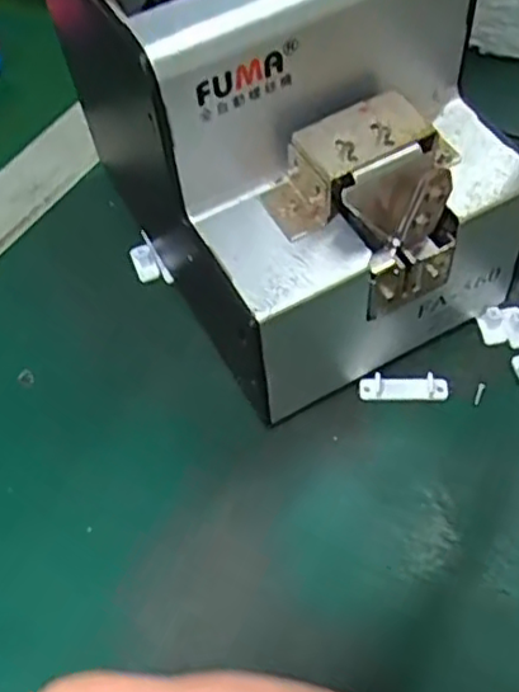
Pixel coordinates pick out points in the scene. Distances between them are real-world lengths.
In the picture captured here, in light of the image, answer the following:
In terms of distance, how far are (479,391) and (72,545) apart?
178 mm

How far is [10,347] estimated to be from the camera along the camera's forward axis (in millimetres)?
347

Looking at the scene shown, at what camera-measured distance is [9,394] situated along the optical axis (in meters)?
0.334

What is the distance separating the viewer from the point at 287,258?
26.3 centimetres

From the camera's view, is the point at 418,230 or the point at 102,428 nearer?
the point at 418,230

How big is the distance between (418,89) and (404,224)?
2.36 inches

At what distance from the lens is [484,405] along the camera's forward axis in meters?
0.316

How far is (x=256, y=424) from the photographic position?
315 millimetres

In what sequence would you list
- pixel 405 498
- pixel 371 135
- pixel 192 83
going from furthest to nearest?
1. pixel 405 498
2. pixel 371 135
3. pixel 192 83

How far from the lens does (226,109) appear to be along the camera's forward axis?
0.809ft

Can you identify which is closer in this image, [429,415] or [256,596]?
[256,596]

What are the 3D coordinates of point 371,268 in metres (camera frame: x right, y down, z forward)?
(0.039, -0.027, 0.263)

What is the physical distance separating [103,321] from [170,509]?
10.0cm

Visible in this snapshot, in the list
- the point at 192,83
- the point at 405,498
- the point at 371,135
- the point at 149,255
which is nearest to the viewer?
the point at 192,83

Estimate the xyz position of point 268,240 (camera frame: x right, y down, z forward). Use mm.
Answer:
(3, -37, 268)

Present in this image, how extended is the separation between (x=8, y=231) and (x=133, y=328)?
0.092 metres

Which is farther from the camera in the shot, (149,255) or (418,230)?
(149,255)

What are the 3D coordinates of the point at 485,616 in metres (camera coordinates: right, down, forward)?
(0.083, 0.099, 0.274)

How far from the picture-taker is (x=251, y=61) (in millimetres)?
237

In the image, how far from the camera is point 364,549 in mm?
288

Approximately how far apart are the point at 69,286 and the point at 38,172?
3.02 inches

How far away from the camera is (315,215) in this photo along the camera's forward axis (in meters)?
0.269
